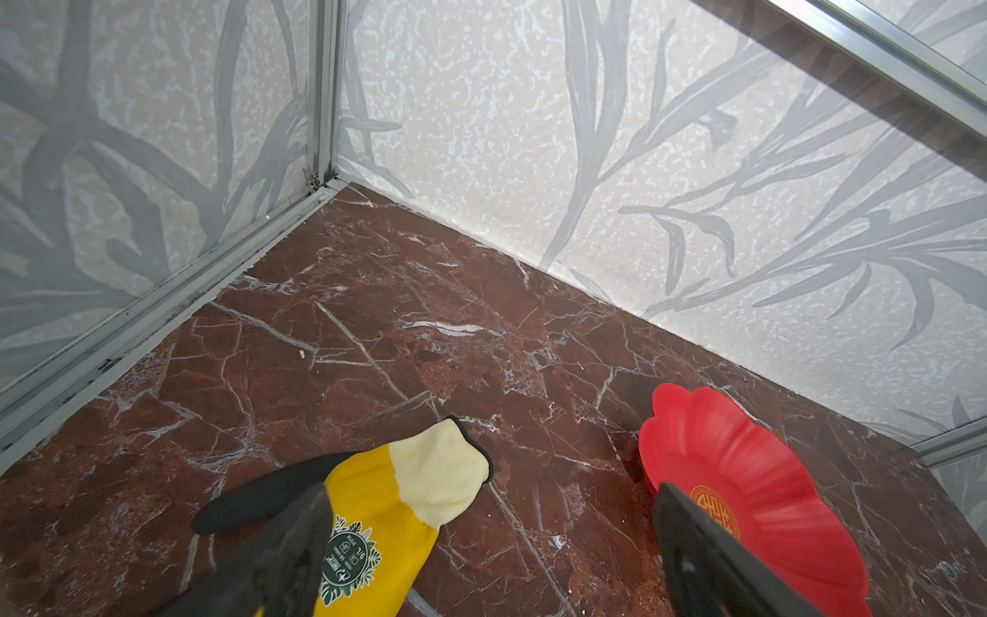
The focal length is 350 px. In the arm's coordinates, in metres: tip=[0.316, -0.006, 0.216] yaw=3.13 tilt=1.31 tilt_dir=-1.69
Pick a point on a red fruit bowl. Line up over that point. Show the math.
Red fruit bowl: pixel (707, 451)
Where the gripper would land: below the image
Error right in the image ≈ 0.371 m
Error up in the image ≈ 0.166 m
Image right, in the arm's axes = (cos(yaw), sin(yaw)) = (cos(3.13), sin(3.13)) = (-1.000, 0.012)
Image up, in the arm's axes = (-sin(yaw), cos(yaw)) = (-0.012, -1.000)
Move = error right × image right + error up × image up = 0.371 × (-1.000, 0.012) + 0.166 × (-0.012, -1.000) = (-0.373, -0.162) m
Target = tip + move = (0.316, -0.006) + (-0.373, -0.162) = (-0.057, -0.168) m
Length of the move = √((-0.373)² + (-0.162)²) = 0.407 m
Lined up to begin with (within 0.02 m)? 0.407 ≥ 0.02, so no
